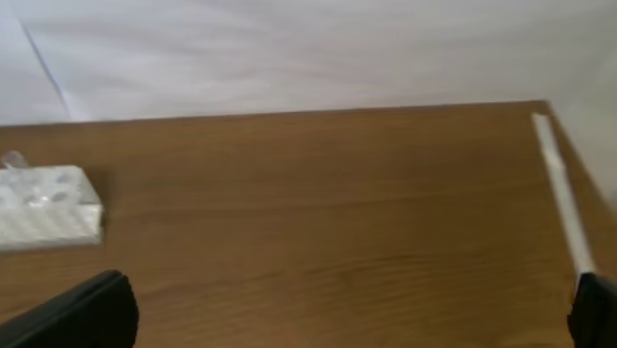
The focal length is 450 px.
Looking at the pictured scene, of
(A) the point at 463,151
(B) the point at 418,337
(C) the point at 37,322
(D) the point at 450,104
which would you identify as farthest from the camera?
(D) the point at 450,104

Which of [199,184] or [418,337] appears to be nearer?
[418,337]

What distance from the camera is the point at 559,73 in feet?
2.336

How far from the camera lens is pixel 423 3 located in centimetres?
56.5

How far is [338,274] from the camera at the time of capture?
56.7cm

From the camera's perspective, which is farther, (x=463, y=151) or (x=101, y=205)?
(x=463, y=151)

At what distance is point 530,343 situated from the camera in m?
0.532

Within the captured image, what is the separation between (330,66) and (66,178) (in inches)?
13.98

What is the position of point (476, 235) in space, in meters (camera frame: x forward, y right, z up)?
(0.612, 0.235, -0.086)

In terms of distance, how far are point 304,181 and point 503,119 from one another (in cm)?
36.6

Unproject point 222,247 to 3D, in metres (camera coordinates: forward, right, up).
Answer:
(0.577, -0.104, -0.091)

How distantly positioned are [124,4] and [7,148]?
26.8cm

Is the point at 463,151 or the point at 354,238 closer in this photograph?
the point at 354,238

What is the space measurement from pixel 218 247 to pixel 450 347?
0.304 metres

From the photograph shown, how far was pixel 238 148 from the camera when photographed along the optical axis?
2.177 feet

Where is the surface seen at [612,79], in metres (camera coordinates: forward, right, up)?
(0.739, 0.534, 0.166)

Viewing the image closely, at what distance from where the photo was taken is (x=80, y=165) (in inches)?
24.76

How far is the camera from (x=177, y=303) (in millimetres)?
535

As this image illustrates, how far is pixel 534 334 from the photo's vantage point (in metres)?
0.539

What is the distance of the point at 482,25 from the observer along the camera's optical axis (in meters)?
0.604

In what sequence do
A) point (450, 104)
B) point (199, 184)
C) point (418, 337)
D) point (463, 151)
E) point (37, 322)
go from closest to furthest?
point (37, 322) < point (418, 337) < point (199, 184) < point (463, 151) < point (450, 104)

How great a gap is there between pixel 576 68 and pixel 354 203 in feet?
1.457

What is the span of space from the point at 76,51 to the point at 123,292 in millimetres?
559
